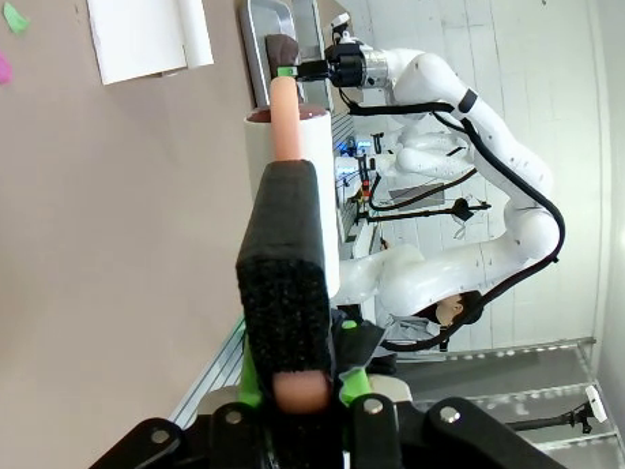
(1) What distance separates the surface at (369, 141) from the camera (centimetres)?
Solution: Approximately 291.1 centimetres.
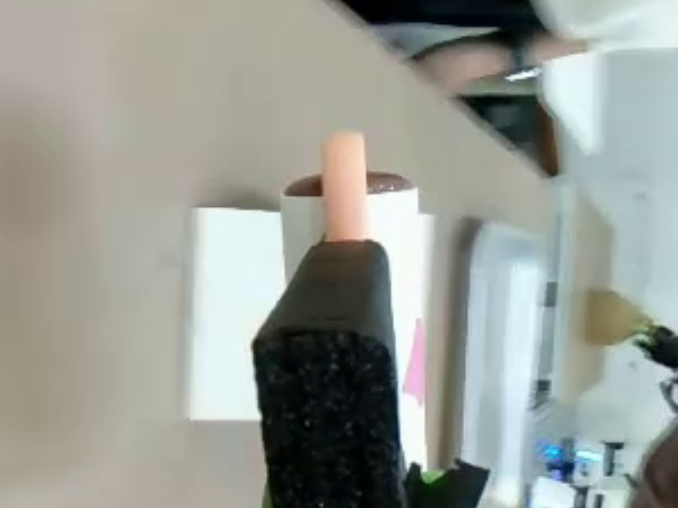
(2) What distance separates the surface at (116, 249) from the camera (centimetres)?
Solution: Approximately 33.5 centimetres.
